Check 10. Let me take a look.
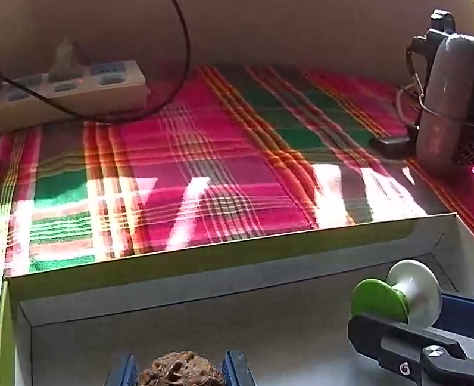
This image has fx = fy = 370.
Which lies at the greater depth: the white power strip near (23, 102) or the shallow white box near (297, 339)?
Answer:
the white power strip
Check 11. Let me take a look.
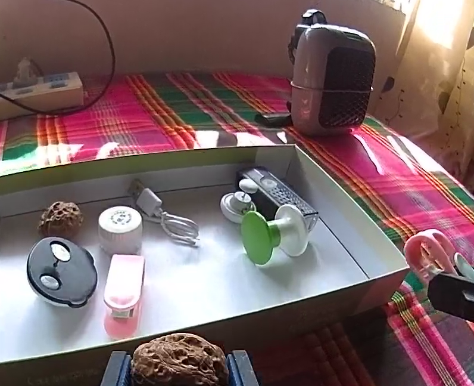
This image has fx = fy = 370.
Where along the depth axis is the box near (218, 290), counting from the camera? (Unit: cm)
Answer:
approximately 20.7 cm
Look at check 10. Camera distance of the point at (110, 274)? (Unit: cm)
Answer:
approximately 13.4 cm
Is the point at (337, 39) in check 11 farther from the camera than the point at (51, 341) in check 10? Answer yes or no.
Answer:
yes
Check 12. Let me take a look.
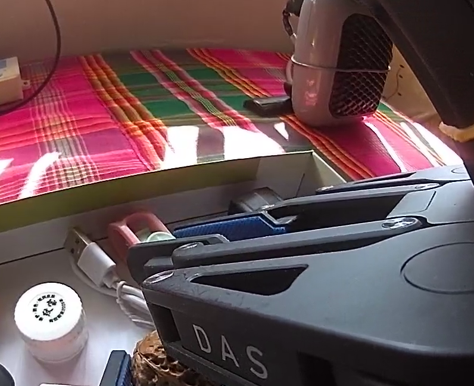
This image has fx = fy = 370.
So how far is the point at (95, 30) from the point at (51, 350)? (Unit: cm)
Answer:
approximately 40.9 cm
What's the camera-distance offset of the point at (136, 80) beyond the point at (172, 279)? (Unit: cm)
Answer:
approximately 28.0 cm
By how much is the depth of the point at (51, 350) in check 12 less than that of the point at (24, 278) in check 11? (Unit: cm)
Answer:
7.5 cm
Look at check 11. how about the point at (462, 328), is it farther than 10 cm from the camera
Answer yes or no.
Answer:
yes
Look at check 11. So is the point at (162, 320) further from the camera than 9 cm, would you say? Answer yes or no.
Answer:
yes
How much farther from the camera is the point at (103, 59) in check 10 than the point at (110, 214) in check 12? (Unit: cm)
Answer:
22.2 cm
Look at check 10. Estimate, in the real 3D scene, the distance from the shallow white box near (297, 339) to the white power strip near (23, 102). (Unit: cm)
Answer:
approximately 27.7 cm
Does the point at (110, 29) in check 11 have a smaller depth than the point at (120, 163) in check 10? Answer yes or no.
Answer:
no
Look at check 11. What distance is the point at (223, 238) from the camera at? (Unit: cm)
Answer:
approximately 24.4 cm
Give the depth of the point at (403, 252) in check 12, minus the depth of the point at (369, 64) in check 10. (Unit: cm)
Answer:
-46.3 cm
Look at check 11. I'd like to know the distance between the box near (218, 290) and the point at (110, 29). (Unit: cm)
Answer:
approximately 44.4 cm
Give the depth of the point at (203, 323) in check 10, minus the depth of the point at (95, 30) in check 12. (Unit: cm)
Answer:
-25.2 cm
